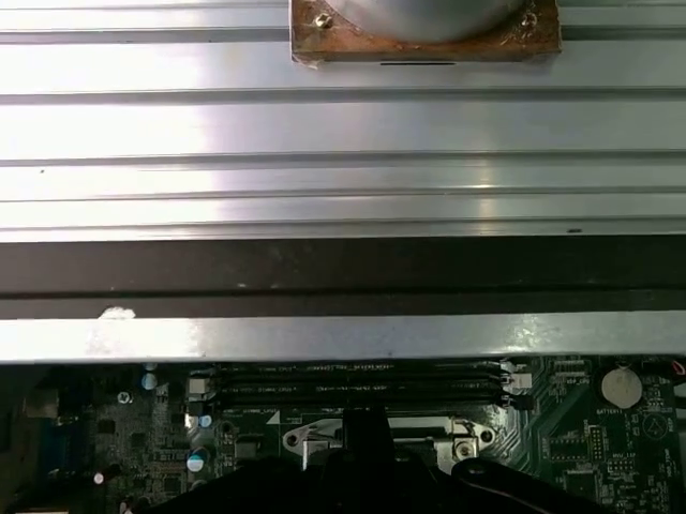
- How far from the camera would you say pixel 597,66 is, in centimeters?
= 25.3
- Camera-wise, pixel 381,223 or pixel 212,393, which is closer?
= pixel 212,393
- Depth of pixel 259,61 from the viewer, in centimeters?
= 25.0
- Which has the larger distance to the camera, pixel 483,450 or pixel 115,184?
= pixel 115,184
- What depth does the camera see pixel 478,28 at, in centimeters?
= 24.1
